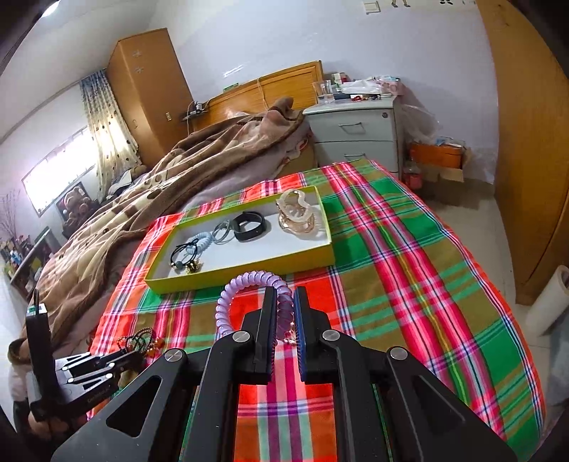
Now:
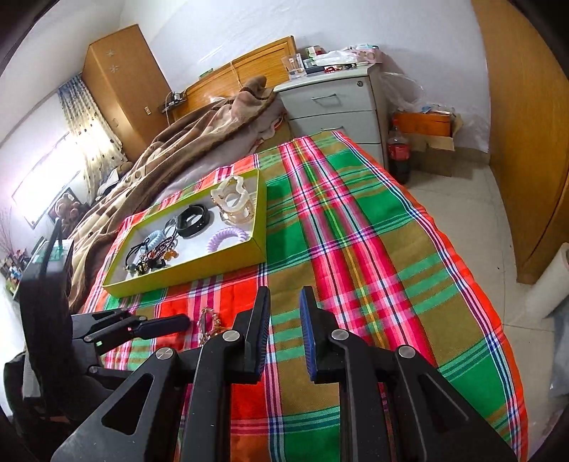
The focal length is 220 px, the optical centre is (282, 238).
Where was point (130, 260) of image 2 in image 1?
[175, 258]
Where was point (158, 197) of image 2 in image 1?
[189, 201]
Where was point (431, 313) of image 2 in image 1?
[463, 301]
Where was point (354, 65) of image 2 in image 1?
[379, 96]
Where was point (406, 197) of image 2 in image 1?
[438, 220]
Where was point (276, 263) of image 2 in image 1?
[344, 265]
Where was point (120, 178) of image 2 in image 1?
[133, 180]
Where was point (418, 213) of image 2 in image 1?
[448, 232]
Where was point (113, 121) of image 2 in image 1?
[133, 122]
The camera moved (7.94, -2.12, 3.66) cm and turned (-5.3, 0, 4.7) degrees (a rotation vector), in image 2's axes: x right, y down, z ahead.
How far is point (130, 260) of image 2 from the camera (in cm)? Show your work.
Match in image 1: (175, 258)
Lens distortion: too large to triangulate
Estimated depth ≈ 32.6 cm
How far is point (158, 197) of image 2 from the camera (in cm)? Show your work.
Match in image 1: (189, 201)
Lens distortion: too large to triangulate
Estimated depth ≈ 59.9 cm
